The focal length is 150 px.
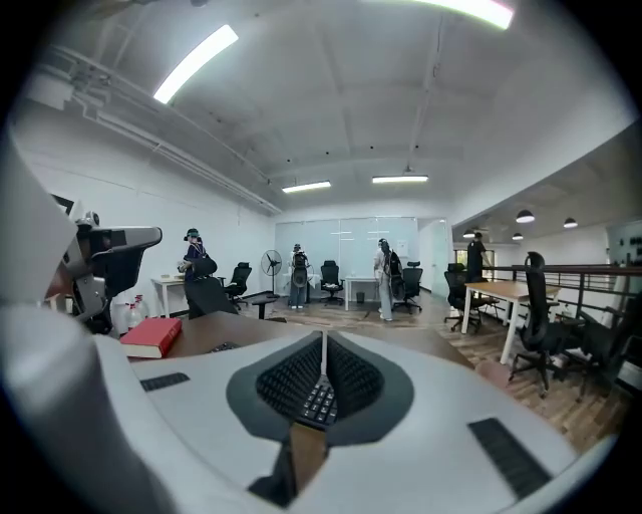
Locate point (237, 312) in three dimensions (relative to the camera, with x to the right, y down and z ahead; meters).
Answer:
(-0.865, 0.540, 1.324)

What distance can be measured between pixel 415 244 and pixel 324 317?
305.1cm

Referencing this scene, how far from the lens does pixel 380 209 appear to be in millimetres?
4081

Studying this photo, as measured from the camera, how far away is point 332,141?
2.913 metres

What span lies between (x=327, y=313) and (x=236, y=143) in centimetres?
435.7

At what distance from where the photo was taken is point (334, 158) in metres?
3.355

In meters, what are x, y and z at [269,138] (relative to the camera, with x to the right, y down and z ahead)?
(-1.232, -2.649, 2.725)

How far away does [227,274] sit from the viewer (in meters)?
3.311

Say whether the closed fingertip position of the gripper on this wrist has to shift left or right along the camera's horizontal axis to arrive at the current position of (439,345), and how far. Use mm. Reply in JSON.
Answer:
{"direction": "right", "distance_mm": 427}

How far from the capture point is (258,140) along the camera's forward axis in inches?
107.86

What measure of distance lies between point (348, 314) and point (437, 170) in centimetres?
448.0

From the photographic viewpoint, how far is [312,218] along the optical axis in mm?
4631

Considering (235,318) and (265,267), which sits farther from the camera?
(265,267)

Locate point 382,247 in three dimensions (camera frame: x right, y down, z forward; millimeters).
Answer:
(1090, -198, 2764)

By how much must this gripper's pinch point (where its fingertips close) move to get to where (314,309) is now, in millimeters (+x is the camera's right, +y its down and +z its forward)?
(-235, 1127, 3232)

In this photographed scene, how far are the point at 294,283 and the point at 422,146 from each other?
4366mm

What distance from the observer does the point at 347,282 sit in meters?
3.453

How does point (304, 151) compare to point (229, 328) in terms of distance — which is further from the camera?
point (304, 151)

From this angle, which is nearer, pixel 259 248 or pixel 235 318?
pixel 235 318

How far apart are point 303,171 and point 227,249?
284.0 cm

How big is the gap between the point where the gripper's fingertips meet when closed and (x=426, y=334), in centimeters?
65.4

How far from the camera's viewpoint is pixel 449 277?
2.272m

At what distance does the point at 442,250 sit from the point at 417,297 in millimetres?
1546

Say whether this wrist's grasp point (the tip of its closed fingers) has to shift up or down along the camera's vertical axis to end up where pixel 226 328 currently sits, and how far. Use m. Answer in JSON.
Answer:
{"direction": "down", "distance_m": 0.276}

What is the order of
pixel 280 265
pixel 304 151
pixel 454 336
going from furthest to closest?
pixel 280 265, pixel 304 151, pixel 454 336

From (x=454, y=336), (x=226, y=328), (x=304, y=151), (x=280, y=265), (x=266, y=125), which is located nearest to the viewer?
(x=226, y=328)

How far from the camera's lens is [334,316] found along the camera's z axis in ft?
9.694
